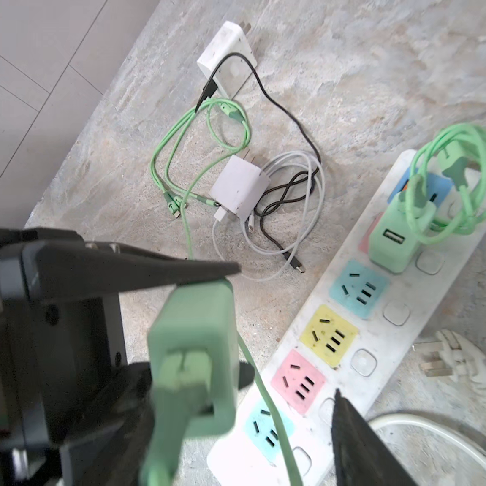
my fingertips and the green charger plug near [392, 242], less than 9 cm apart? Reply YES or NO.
NO.
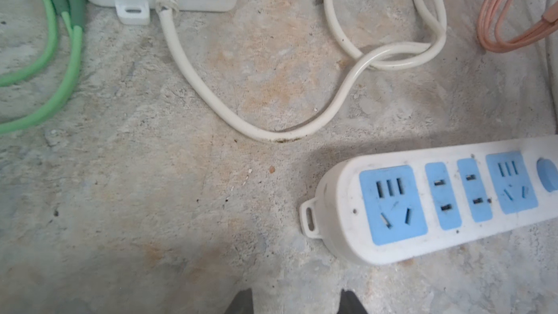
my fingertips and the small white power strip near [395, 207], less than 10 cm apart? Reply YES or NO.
YES.
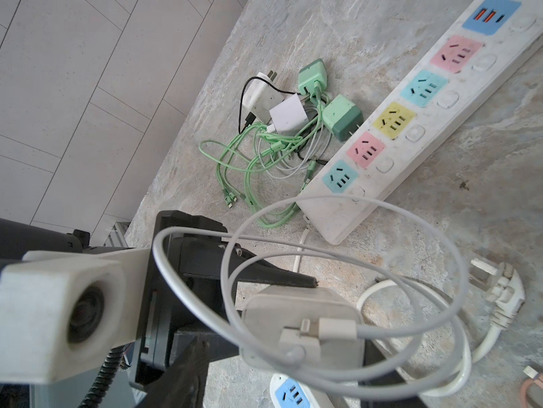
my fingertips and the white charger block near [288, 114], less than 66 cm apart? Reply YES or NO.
YES.
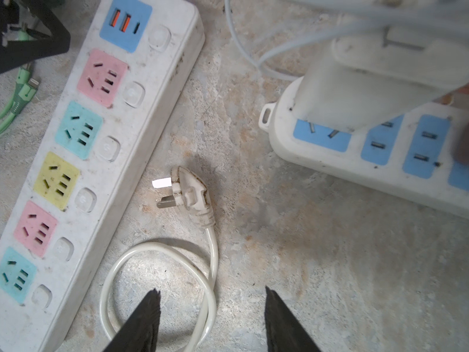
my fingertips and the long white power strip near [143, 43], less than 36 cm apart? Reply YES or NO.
YES.
